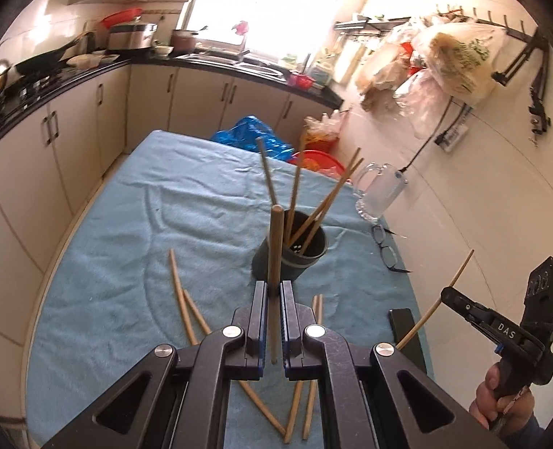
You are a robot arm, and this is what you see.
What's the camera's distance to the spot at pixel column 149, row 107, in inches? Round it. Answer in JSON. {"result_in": 46}
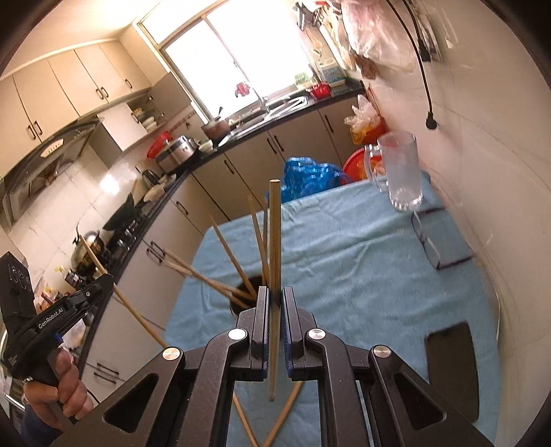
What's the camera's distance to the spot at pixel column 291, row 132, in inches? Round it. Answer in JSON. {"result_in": 50}
